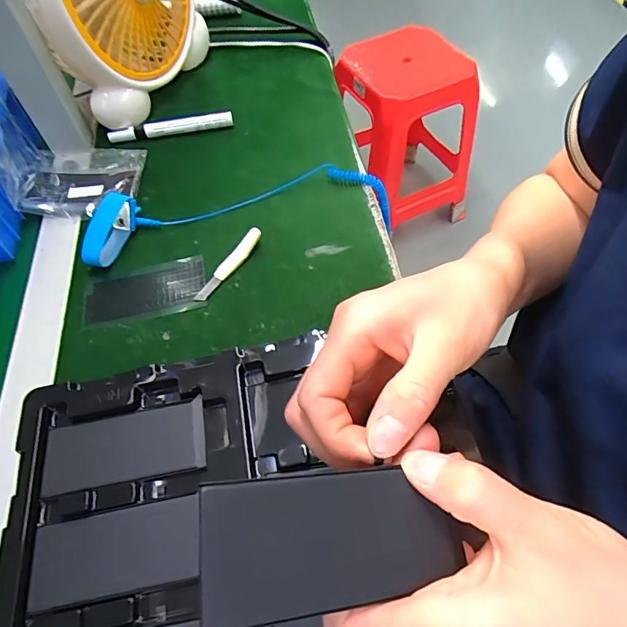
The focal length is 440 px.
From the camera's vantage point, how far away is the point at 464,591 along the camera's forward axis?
151 mm

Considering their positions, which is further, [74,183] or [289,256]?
[74,183]

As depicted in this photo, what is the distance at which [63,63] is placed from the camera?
46.0 centimetres

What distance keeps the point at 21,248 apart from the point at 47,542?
321 mm

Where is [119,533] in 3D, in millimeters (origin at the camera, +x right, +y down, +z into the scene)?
(-110, 125, 252)

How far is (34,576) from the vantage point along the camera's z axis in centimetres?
24.3

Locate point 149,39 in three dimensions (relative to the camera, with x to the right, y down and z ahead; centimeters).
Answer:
(-19.6, -32.7, 52.9)

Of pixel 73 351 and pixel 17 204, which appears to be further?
pixel 17 204

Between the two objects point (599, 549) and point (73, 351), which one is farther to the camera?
point (73, 351)

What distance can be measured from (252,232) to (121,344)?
0.498 ft

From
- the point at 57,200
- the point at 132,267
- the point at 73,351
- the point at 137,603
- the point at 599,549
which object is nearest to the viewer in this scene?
the point at 599,549

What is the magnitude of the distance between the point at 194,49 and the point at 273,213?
314 millimetres

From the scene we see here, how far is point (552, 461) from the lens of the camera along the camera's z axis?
29.5cm

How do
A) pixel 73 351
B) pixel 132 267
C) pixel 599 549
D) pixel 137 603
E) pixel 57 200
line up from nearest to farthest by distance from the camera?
pixel 599 549, pixel 137 603, pixel 73 351, pixel 132 267, pixel 57 200

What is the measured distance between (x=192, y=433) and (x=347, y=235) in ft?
0.776

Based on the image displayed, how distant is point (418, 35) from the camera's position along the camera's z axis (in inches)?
43.45

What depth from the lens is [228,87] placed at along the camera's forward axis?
546mm

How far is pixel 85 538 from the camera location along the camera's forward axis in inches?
9.88

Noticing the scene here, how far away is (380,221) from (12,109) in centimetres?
38.0

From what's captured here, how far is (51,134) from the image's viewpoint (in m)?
0.473

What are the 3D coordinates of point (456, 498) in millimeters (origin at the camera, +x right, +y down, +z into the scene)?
(51, 66, 158)

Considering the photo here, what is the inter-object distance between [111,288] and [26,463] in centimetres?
17.5

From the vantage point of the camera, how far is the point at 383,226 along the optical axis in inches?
16.87
